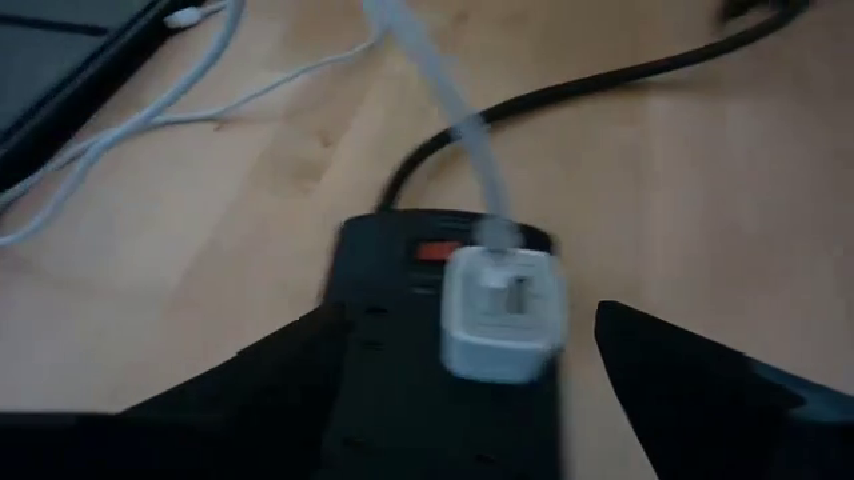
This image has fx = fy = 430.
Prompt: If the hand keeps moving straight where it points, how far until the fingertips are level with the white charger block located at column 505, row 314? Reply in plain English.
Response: The approach-axis offset between the TCP and the white charger block located at column 505, row 314 is 0.010m.

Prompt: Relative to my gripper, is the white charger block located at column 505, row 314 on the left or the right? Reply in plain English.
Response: In the photo, the white charger block located at column 505, row 314 is found to the right of the gripper.

